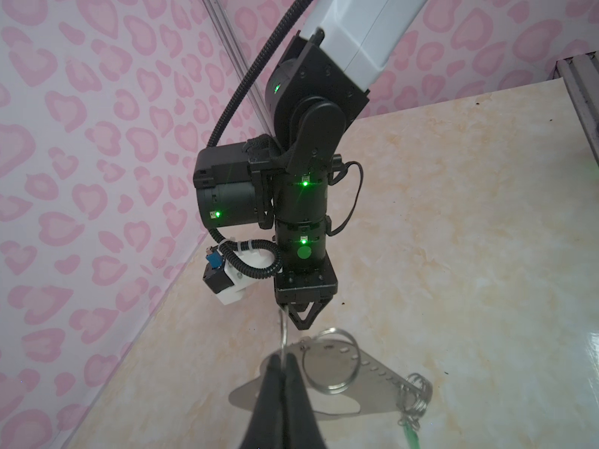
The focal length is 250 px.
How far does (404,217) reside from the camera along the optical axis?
0.453 m

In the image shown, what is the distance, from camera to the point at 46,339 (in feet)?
1.326

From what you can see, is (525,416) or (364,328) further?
(364,328)

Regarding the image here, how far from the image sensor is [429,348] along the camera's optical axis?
1.036 ft

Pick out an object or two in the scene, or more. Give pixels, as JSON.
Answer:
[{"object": "flat grey D-shaped keyring", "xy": [373, 384]}]

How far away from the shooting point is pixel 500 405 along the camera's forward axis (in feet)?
0.869

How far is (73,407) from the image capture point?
43.5cm

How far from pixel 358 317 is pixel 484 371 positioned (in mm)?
143

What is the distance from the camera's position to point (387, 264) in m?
0.407

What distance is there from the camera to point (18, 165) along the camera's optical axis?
37.2 cm

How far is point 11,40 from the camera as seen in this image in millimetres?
363

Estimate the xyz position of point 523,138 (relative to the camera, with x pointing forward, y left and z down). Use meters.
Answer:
(0.471, -0.388, -0.141)

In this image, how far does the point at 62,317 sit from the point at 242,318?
1.069 feet

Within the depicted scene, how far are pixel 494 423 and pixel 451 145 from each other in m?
0.438

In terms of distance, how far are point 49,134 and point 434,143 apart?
0.729 metres

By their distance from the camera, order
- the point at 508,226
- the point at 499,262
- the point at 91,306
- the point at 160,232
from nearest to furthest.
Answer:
the point at 499,262, the point at 508,226, the point at 91,306, the point at 160,232

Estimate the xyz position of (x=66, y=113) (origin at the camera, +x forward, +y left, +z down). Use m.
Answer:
(0.424, 0.425, -0.190)

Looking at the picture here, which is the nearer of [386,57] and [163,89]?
[386,57]
